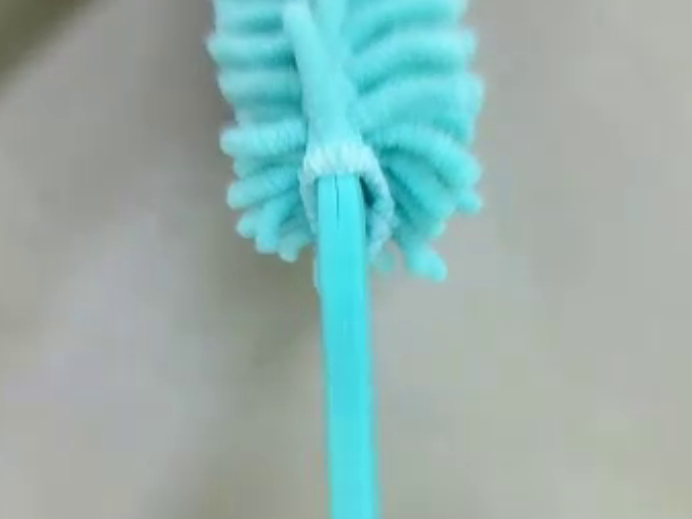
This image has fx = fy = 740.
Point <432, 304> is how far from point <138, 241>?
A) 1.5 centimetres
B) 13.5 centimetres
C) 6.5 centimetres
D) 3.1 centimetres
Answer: B)
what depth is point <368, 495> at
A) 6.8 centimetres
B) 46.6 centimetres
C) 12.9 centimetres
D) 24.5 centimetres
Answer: C)
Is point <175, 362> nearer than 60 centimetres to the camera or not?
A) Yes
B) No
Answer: A)
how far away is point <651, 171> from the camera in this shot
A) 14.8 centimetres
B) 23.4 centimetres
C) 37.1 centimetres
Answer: C)
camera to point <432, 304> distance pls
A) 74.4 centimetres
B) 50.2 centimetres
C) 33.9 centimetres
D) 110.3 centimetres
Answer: C)
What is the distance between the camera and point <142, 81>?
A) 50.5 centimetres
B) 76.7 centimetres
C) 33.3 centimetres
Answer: C)
